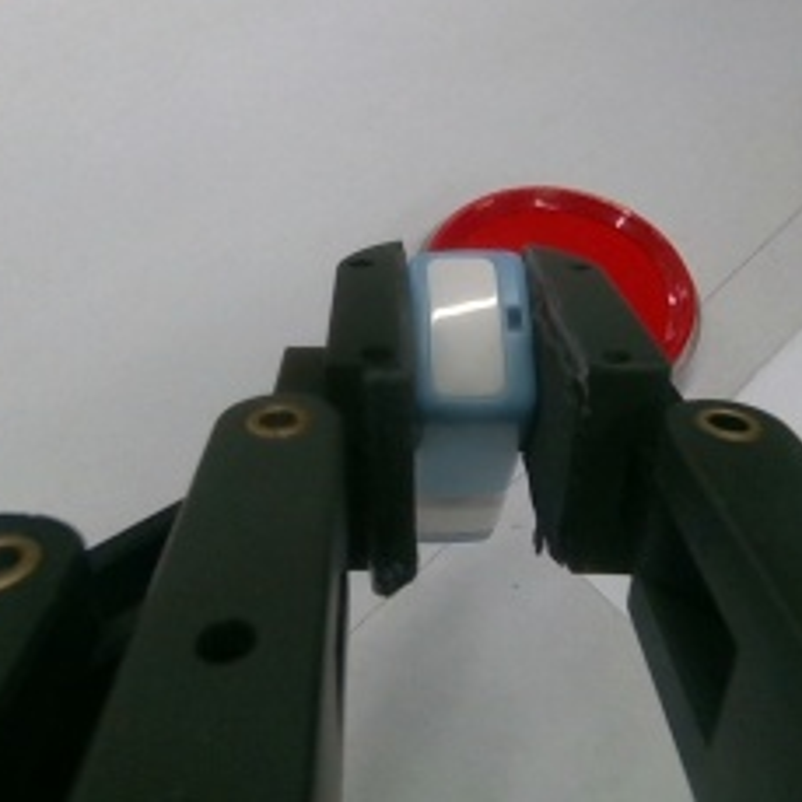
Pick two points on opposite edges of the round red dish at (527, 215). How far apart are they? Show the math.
True size ≈ 6.8 cm
Opposite edges: (474, 203), (693, 305)
Size in the image = √((693 − 474)² + (305 − 203)²) = 242 px
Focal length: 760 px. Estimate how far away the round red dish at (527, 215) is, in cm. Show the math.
Distance from the camera = focal length × true size ÷ size in the image = 760 × 6.8 ÷ 242 = 21.4 cm
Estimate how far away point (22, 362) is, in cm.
20.5
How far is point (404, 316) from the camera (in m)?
0.097
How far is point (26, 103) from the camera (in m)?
0.264
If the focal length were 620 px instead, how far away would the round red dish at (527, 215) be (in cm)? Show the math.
Distance from the camera = focal length × true size ÷ size in the image = 620 × 6.8 ÷ 242 = 17.4 cm
